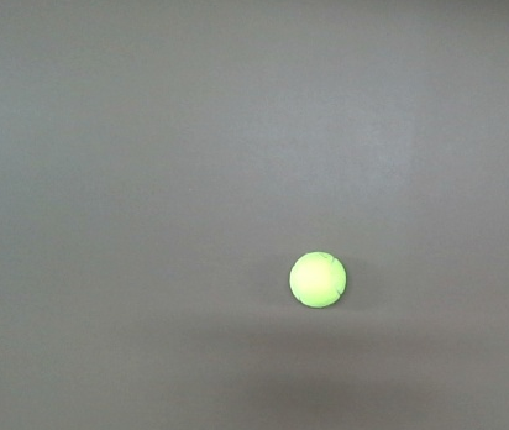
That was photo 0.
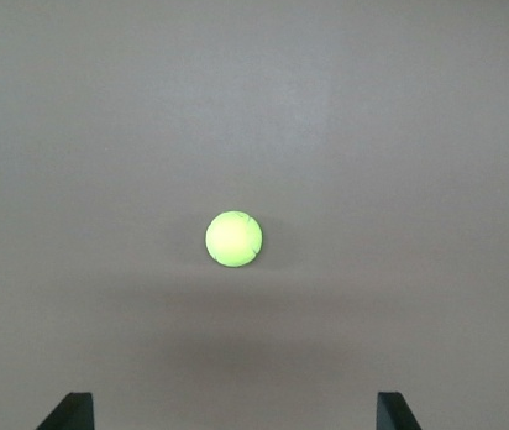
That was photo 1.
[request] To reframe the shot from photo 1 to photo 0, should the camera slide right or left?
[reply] left
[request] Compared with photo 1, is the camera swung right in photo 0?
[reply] no
